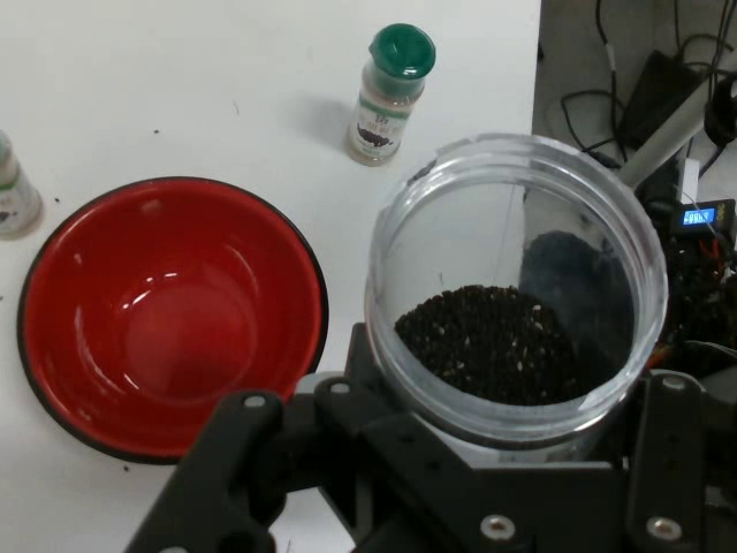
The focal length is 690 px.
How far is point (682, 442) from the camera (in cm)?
11.9
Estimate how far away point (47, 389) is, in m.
0.339
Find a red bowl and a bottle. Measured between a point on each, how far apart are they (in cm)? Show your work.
Red bowl: at (166, 311), depth: about 41.6 cm
Bottle: at (389, 95), depth: about 40.6 cm
Gap in the image plane: about 18.4 cm
Depth gap = 41.6 - 40.6 = 1.0 cm
Distance = sqrt(gap in the image plane^2 + depth gap^2) = sqrt(18.4^2 + 1.0^2) = 18.4 cm
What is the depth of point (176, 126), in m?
0.468
